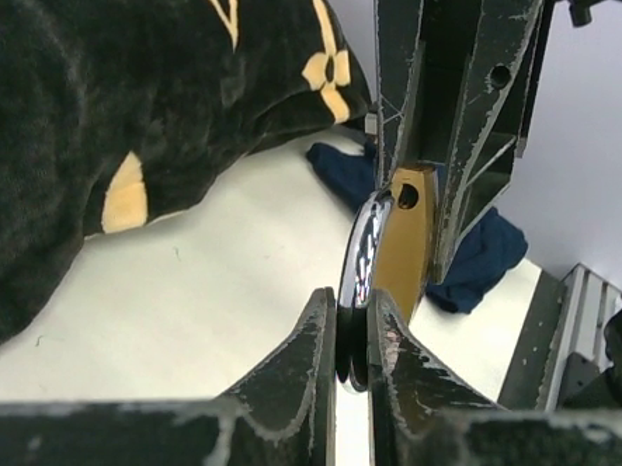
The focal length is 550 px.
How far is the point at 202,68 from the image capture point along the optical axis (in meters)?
0.445

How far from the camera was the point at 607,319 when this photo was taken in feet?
2.224

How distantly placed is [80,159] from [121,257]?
10.9cm

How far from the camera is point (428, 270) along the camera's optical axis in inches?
8.17

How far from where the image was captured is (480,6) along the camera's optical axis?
204 millimetres

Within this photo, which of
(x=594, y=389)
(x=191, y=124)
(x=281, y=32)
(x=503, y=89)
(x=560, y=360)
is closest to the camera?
(x=503, y=89)

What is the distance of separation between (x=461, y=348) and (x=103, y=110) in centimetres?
38.1

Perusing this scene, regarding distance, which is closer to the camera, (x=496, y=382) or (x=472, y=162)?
(x=472, y=162)

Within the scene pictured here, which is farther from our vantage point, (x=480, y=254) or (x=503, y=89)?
(x=480, y=254)

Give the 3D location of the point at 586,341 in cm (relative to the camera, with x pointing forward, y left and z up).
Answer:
(62.0, -32.6, -12.9)

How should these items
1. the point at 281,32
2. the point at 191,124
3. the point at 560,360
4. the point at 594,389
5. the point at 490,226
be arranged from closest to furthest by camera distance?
the point at 191,124
the point at 594,389
the point at 281,32
the point at 560,360
the point at 490,226

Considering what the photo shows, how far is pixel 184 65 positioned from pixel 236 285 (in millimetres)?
187

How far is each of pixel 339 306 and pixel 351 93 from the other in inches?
23.15

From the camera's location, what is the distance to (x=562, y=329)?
2.063ft

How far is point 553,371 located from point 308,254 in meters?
0.291

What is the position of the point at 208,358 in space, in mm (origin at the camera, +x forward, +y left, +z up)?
(422, 76, -95)

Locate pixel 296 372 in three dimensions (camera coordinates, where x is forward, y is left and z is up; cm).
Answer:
(9.0, 0.2, -2.3)

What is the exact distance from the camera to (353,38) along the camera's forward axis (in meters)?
0.792

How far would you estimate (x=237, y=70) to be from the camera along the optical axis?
48.8 centimetres

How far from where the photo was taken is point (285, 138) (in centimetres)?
64.9

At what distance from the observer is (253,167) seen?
24.87 inches

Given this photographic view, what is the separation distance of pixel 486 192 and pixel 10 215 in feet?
0.901

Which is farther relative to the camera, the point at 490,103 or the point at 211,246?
the point at 211,246
